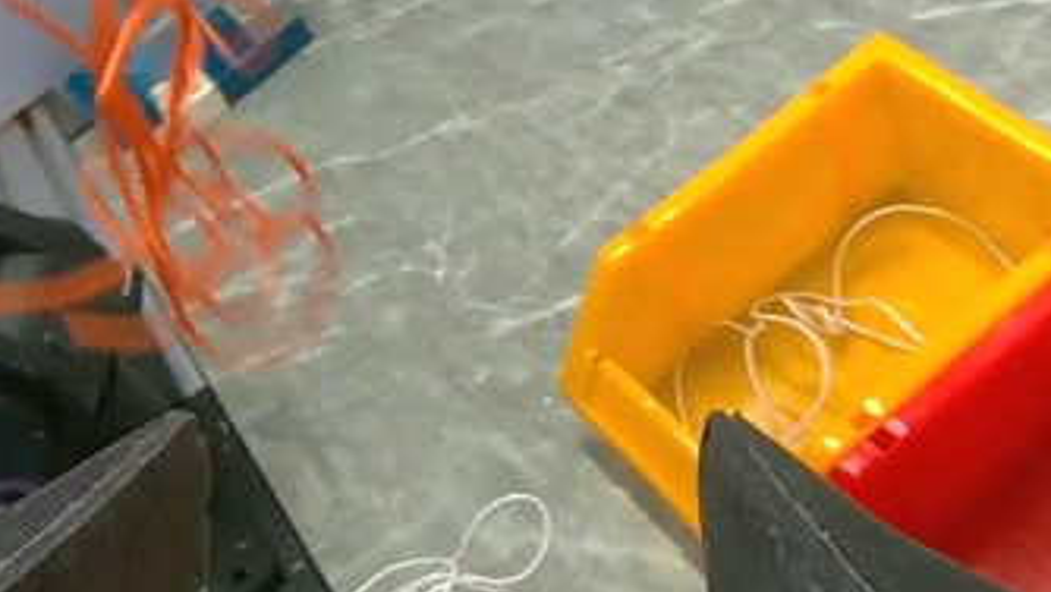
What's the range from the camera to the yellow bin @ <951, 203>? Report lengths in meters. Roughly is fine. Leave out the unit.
0.49
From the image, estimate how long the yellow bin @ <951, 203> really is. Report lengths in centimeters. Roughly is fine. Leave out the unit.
18
